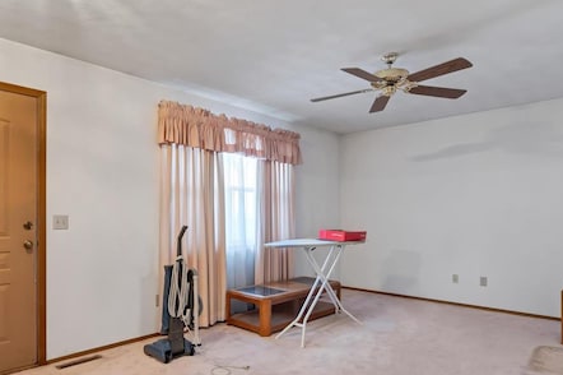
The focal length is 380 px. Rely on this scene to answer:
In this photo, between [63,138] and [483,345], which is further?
[483,345]

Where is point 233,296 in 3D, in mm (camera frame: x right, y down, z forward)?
(-517, 1162, 3926)

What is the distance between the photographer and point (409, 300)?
525cm

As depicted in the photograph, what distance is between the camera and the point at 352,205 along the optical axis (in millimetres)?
6084

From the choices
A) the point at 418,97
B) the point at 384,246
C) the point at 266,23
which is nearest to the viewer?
the point at 266,23

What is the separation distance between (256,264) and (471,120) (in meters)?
3.21

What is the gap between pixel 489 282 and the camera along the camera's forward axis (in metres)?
4.81

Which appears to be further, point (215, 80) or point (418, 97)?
point (418, 97)

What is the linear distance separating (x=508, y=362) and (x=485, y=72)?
244 cm

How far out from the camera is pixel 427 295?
5264mm

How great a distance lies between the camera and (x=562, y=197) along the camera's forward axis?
446 centimetres

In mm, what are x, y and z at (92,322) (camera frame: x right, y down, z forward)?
(-1579, 1120, 2949)

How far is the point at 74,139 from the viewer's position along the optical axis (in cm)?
297

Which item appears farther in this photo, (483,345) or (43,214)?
(483,345)

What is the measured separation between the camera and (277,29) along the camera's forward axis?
2.70m

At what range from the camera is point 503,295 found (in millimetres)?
4712

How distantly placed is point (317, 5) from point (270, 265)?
9.95 feet

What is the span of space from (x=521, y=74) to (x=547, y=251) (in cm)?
205

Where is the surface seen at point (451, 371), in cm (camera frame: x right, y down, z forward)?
(125, 137, 285)

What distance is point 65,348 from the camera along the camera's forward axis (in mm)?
2770

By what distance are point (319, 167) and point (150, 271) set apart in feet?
10.3

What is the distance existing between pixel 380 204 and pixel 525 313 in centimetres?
218

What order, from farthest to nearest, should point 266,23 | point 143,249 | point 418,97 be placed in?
point 418,97
point 143,249
point 266,23
